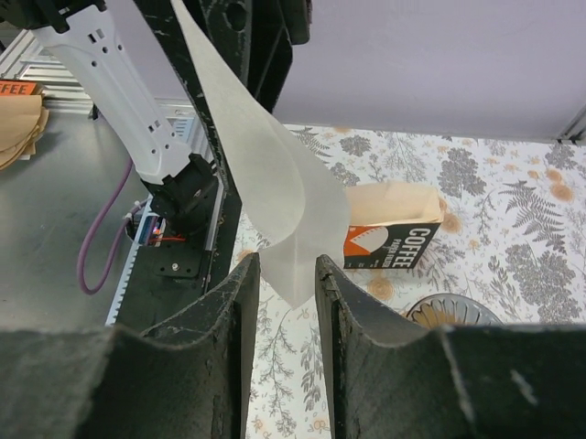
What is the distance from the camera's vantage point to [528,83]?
27.21 inches

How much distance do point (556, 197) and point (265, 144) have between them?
27.89 inches

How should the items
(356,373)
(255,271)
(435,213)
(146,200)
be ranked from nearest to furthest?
(356,373) < (255,271) < (435,213) < (146,200)

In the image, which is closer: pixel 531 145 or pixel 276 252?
pixel 276 252

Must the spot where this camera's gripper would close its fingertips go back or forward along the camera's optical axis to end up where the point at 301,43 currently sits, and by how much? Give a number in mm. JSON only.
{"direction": "forward", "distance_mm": 37}

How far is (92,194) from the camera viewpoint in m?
0.626

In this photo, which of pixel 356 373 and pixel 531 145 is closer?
pixel 356 373

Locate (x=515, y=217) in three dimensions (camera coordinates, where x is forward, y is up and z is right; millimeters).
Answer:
(621, 6, 392)

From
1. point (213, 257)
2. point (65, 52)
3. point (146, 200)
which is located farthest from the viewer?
point (146, 200)

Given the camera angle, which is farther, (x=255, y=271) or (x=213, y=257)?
(x=213, y=257)

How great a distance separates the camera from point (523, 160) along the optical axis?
697mm

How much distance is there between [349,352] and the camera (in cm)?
7.2

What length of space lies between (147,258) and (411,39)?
0.584 m

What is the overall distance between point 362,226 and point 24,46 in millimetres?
948

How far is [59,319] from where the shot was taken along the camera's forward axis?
1.649 feet

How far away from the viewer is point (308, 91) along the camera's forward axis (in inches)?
29.02

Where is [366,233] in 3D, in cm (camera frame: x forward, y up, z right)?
(47.6, -1.7, 10.0)

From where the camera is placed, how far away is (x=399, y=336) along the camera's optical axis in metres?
0.069

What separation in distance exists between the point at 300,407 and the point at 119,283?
1.041 feet

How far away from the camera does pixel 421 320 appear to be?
14.56 inches

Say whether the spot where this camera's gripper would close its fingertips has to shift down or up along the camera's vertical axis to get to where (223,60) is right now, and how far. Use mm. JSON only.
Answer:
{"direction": "up", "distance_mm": 75}

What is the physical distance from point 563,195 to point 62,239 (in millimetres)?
876

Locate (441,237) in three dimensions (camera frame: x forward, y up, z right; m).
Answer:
(0.596, -0.028, 0.250)

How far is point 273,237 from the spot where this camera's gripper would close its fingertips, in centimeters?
1.3

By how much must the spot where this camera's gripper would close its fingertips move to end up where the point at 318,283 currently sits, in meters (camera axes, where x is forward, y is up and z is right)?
(-0.011, -0.007, 0.012)

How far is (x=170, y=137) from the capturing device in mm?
441

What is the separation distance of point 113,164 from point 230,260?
304 millimetres
